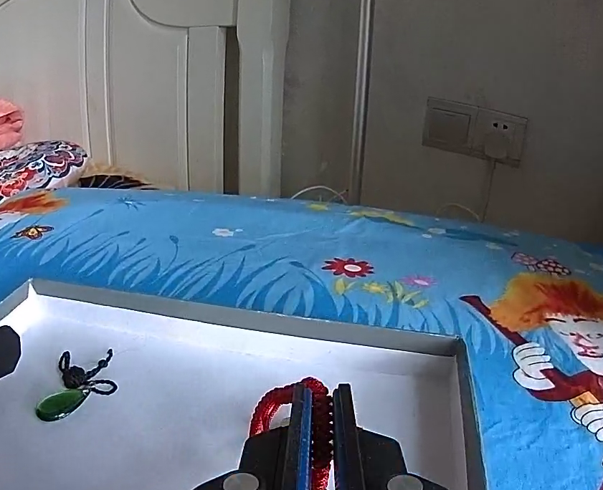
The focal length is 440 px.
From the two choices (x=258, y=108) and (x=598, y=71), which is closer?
(x=598, y=71)

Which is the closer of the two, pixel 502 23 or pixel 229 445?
pixel 229 445

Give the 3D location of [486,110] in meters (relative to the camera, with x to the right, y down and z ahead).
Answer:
(0.307, -0.233, 0.677)

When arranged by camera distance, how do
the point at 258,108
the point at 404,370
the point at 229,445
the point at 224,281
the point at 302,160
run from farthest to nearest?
1. the point at 302,160
2. the point at 258,108
3. the point at 224,281
4. the point at 404,370
5. the point at 229,445

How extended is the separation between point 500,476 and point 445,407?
50 mm

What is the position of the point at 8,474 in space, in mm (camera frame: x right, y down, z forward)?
(-148, 109, 162)

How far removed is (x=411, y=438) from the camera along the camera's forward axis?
0.200 metres

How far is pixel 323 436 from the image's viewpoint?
4.36 inches

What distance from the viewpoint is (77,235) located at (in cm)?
40.5

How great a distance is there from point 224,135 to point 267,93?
0.145 metres

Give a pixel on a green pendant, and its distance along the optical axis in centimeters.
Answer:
[65, 402], 20.4 centimeters

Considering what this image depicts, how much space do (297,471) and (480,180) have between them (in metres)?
0.734

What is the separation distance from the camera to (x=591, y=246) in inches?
17.33

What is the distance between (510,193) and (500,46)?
255mm

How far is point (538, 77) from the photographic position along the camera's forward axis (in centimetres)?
61.8

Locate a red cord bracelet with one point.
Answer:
(273, 402)

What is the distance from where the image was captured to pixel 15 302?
0.843 feet

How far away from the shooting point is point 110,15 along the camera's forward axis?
84.0 cm

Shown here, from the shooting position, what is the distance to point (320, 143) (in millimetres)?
821
